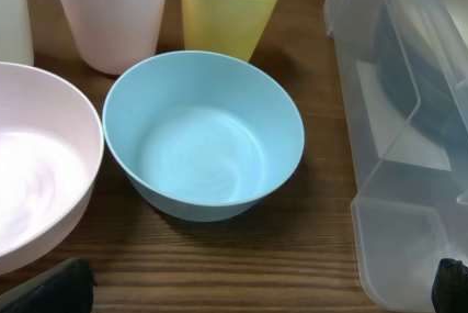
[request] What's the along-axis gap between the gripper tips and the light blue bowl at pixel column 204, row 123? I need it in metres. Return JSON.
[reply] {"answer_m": 0.177}
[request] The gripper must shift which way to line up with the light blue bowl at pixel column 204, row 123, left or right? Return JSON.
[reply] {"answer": "left"}
